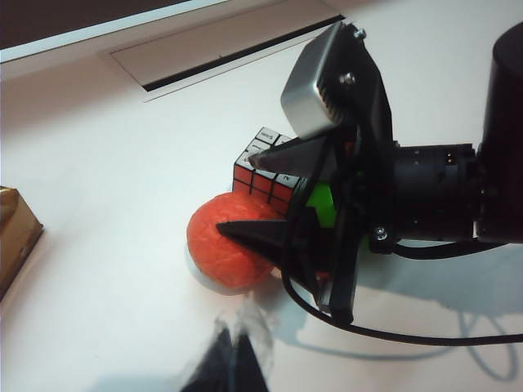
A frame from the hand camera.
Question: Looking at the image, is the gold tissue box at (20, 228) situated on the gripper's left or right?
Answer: left

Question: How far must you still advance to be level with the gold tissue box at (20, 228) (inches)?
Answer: approx. 6.7 inches

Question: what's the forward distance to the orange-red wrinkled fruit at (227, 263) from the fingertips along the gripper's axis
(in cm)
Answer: approx. 13.8 centimeters

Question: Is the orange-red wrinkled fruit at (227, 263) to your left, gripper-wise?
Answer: yes

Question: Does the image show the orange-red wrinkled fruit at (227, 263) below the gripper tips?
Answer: no

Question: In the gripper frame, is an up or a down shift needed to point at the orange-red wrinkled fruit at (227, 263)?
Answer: down

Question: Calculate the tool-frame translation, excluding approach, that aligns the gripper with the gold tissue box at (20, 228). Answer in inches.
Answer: 7.1 inches to the left / 3.1 inches down

